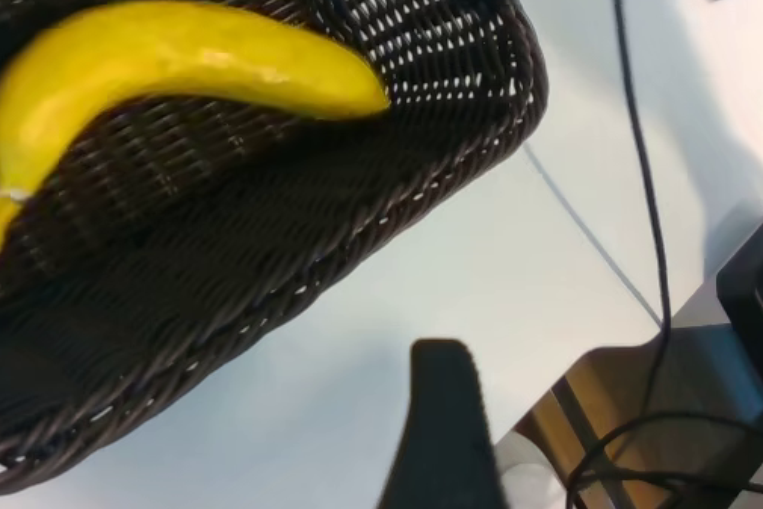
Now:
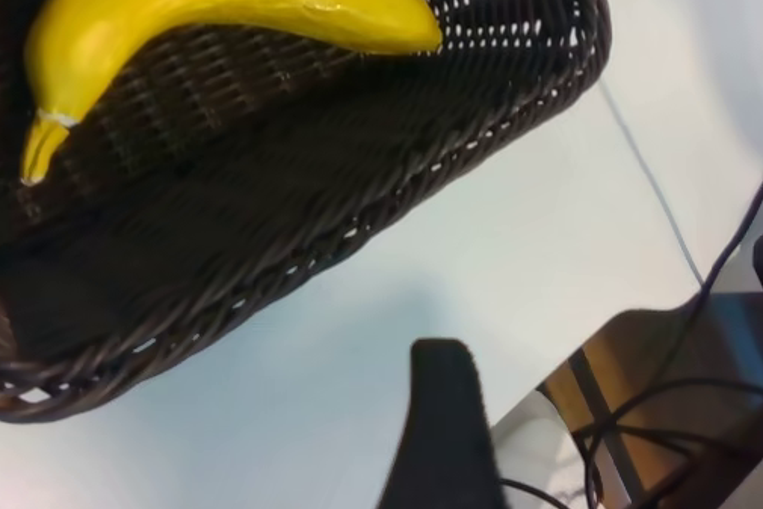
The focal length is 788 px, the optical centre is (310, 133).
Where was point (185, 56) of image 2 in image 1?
[139, 127]
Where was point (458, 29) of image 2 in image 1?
[405, 85]
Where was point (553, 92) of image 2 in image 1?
[495, 141]
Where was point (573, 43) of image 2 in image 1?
[512, 93]
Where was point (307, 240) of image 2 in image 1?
[258, 300]
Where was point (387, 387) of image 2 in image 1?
[359, 443]
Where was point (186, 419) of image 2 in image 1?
[156, 489]
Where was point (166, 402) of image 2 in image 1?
[135, 473]
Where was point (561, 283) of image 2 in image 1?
[527, 326]
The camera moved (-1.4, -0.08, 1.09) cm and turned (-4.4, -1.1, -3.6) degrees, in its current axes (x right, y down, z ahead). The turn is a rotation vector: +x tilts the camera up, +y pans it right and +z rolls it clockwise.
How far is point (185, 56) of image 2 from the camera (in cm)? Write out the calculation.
Match in image 1: (139, 127)
Lens distortion: small
With the camera's turn undone = (139, 127) rotated by (4.4, 1.1, 3.6) degrees = (157, 56)
Disparity in x = 157 − 185 = -28 px
Pixels from centre = 157 − 310 = -153 px
Depth = (focal length × move right − pixels from centre × move ahead) / disparity = (788 × (-1.4) − (-153) × 1.09) / (-28) = (-1103.2 − (-166.77)) / (-28) = -936.43 / (-28) = 33.4 cm
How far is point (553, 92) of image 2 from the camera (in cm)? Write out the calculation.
Match in image 1: (495, 141)
Lens distortion: small
With the camera's turn undone = (495, 141) rotated by (4.4, 1.1, 3.6) degrees = (512, 93)
Disparity in x = 512 − 553 = -41 px
Pixels from centre = 512 − 310 = 202 px
Depth = (focal length × move right − pixels from centre × move ahead) / disparity = (788 × (-1.4) − 202 × 1.09) / (-41) = (-1103.2 − 220.18) / (-41) = -1323.38 / (-41) = 32.3 cm
